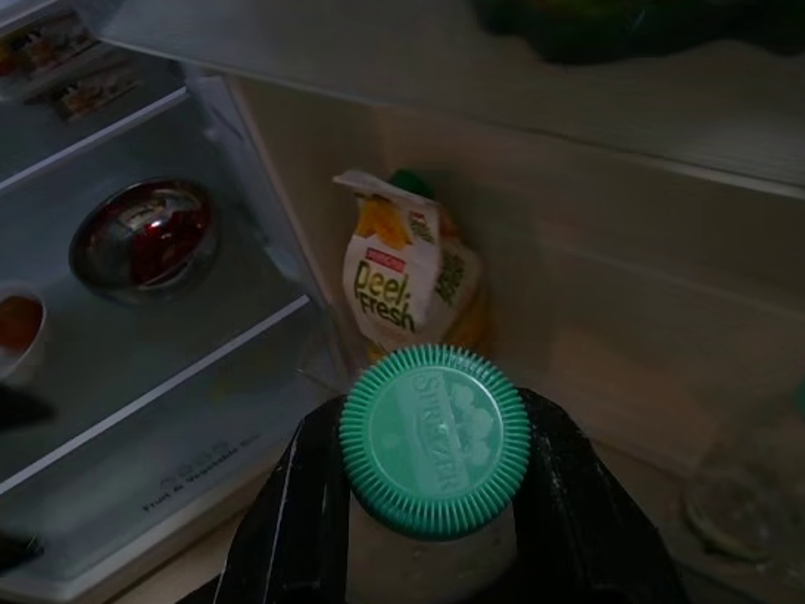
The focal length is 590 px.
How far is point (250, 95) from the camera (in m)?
0.31
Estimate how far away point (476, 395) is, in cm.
9.0
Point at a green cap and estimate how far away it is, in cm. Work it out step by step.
Pixel: (434, 420)
Opposite edges: (434, 345), (434, 539)
Size in the image = 539 - 345 = 194 px
True size ≈ 2.9 cm
Depth = focal length · true size / size in the image = 590 · 2.9 / 194 = 8.8 cm
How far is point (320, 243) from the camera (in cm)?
38.9
